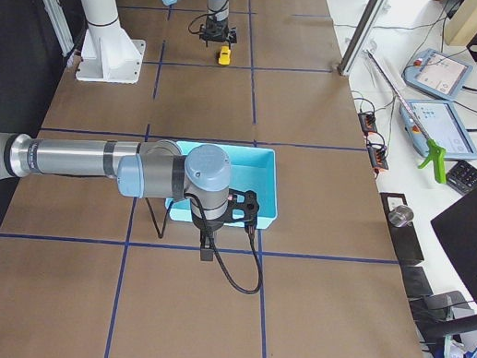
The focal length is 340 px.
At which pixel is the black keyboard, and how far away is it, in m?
(463, 177), 1.256 m
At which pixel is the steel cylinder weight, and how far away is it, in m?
(400, 216), 1.084 m
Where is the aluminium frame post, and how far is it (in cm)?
(368, 27), 124.5 cm
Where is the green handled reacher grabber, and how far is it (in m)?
(436, 153), 1.231 m
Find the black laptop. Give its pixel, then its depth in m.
(461, 229), 0.904 m
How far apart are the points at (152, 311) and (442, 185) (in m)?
1.117
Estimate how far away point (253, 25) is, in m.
1.639
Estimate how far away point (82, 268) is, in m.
0.982
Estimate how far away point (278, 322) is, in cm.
90.0
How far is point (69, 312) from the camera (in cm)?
91.5
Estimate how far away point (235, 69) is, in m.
1.456
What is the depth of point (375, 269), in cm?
97.9
